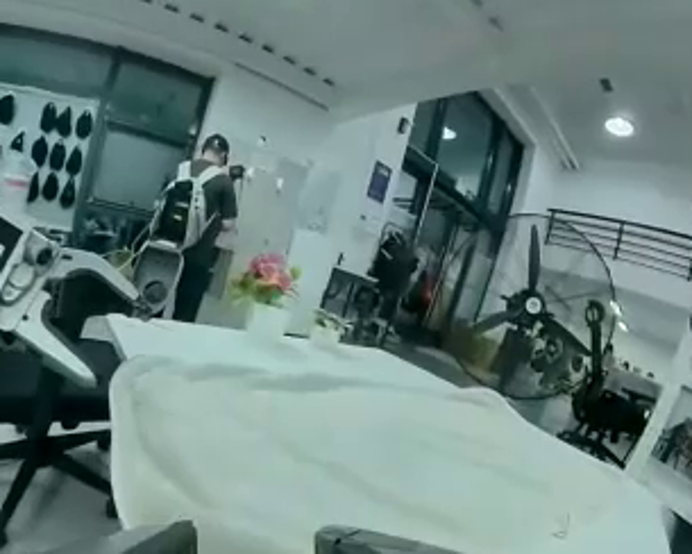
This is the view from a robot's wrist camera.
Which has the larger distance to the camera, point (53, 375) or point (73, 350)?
point (53, 375)
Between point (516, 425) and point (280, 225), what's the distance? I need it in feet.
~9.1 feet
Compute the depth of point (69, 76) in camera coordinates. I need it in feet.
~7.8 feet
